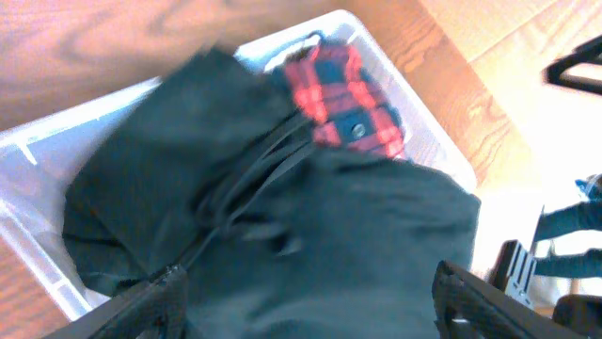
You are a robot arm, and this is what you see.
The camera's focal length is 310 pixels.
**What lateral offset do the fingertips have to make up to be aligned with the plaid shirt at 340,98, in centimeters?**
3.6 centimeters right

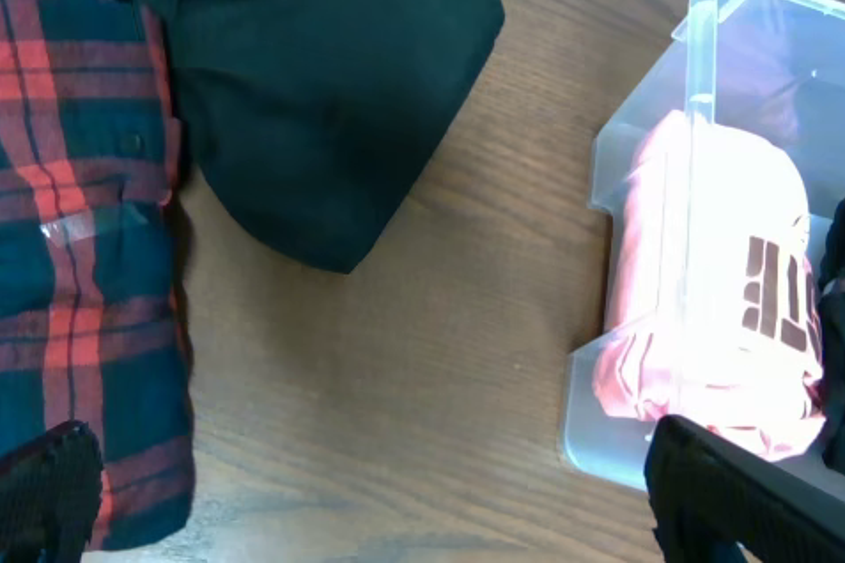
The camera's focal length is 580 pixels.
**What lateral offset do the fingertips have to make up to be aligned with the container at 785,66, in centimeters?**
24.1 centimeters right

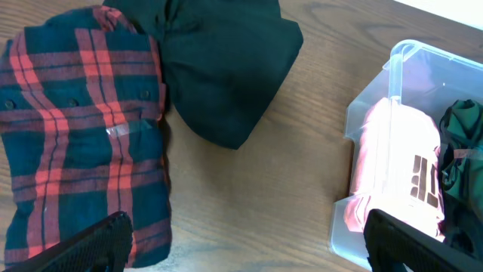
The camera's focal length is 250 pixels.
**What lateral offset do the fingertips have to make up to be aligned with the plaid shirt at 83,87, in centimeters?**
17.6 centimeters left

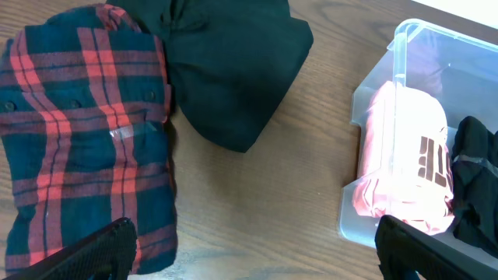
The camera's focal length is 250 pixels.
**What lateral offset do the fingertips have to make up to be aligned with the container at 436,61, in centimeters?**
24.1 centimeters right

